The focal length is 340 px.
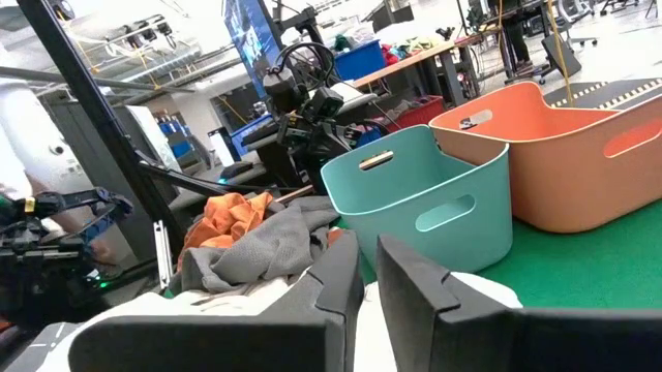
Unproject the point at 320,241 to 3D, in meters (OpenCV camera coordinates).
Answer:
(-0.022, 0.078, 0.484)

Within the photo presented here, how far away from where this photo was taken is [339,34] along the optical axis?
2.62 metres

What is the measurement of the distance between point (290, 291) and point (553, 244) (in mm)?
380

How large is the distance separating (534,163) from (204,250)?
417 mm

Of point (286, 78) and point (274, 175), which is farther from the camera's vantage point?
point (274, 175)

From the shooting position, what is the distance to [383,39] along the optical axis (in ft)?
8.79

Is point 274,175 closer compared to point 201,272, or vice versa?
point 201,272

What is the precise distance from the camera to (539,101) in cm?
53.7

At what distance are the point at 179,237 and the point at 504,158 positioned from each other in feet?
2.25

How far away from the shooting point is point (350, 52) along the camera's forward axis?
8.328ft

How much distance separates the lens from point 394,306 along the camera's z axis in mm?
87

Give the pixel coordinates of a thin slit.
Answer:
(446, 214)

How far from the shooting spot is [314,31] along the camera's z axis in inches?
55.42

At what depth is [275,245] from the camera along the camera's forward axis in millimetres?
443

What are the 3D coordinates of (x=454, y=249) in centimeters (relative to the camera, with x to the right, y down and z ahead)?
(12.1, 6.3, 34.1)

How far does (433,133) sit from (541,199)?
0.20 m

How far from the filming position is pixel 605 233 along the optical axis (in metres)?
0.34

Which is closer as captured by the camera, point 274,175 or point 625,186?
point 625,186
